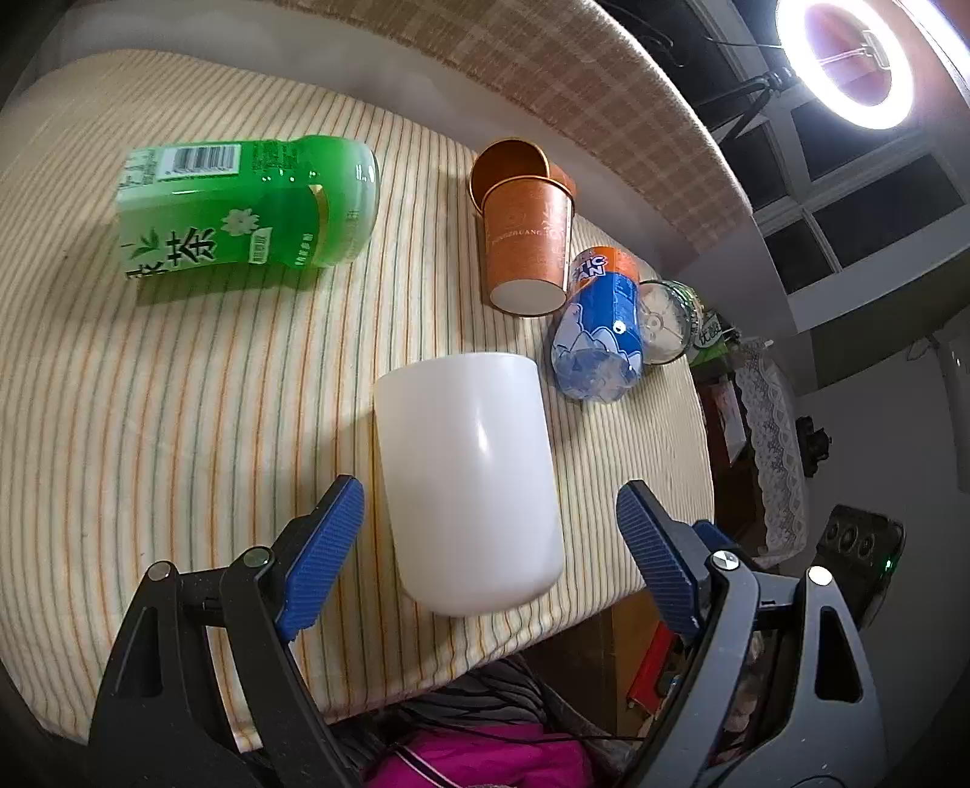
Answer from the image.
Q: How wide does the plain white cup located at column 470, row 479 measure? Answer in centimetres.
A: Something like 6.4 centimetres.
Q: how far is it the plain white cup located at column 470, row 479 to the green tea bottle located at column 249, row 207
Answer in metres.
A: Estimated: 0.134 metres.
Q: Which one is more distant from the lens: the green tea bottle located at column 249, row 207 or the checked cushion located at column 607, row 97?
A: I think the checked cushion.
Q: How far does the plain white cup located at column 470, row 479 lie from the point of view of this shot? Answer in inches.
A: It's about 4.7 inches away.
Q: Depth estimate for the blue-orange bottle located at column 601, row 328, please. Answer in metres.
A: Around 0.236 metres.
